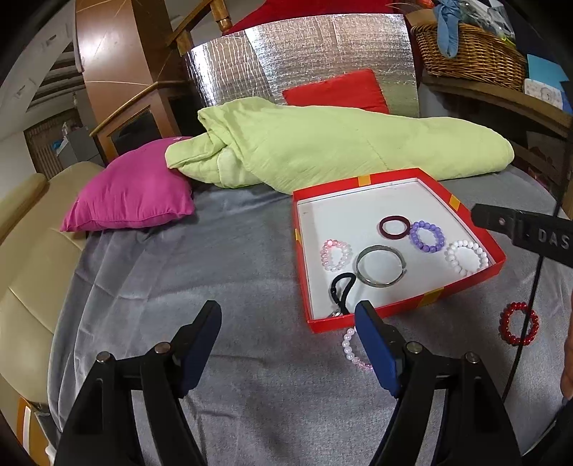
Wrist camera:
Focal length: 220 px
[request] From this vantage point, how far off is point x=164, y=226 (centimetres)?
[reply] 52 centimetres
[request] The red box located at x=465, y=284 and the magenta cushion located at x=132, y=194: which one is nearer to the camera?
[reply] The red box
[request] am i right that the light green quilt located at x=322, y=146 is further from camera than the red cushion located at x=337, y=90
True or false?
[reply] False
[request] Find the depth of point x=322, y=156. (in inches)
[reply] 15 inches
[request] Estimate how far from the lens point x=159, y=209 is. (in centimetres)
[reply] 43 centimetres
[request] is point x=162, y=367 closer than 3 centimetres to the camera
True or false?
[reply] False
